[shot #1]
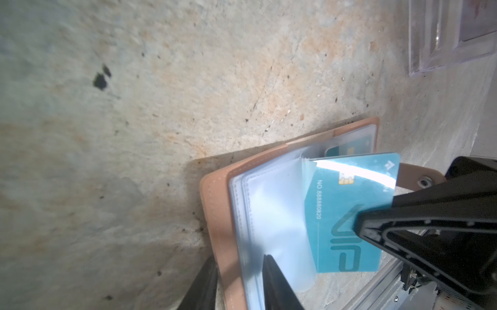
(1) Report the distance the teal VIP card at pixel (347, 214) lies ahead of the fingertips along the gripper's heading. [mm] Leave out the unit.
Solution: 27
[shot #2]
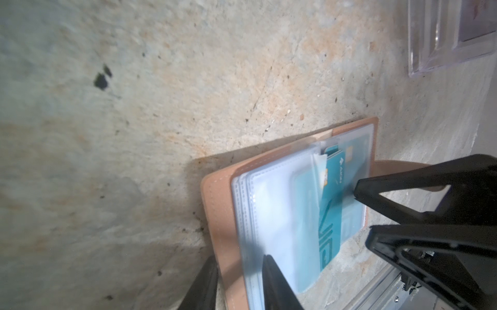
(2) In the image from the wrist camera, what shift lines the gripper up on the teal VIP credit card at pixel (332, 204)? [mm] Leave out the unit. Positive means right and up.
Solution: [+73, +1]
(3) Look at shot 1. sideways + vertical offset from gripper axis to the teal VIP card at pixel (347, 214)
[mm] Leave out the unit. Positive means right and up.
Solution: [+73, +8]
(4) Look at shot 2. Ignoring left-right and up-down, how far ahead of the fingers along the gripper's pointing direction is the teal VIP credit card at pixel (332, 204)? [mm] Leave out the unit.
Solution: 45
